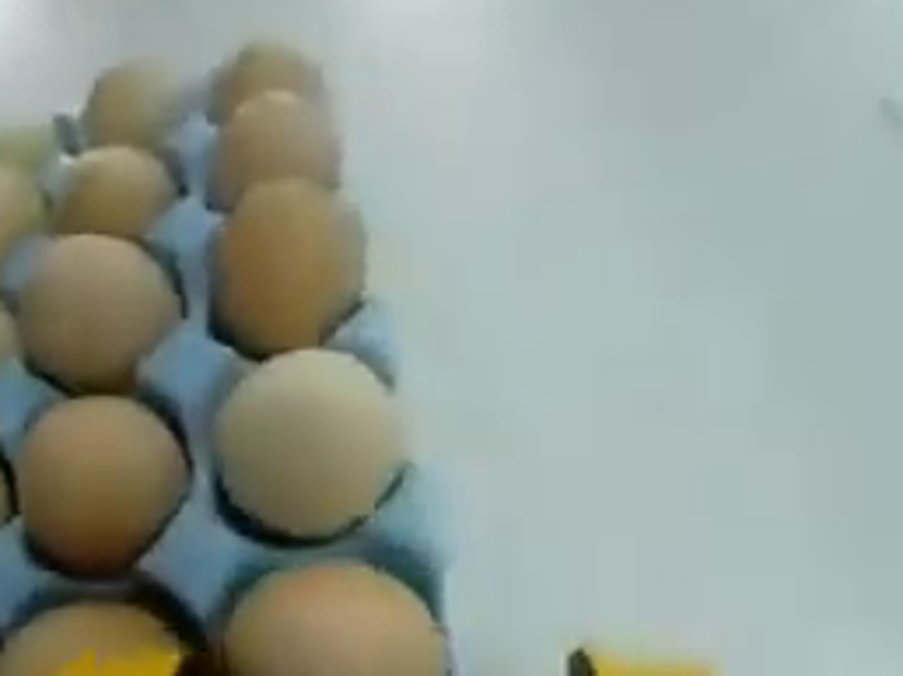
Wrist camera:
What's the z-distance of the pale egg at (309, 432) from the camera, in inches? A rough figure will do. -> It's about 6 in away.
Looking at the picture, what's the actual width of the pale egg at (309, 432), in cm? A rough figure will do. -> Around 4 cm across.
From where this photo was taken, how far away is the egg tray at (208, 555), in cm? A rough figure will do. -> It's roughly 14 cm from the lens.
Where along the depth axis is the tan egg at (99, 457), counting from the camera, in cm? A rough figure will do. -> The depth is 14 cm.
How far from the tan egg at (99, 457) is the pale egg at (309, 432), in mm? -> That's roughly 43 mm.
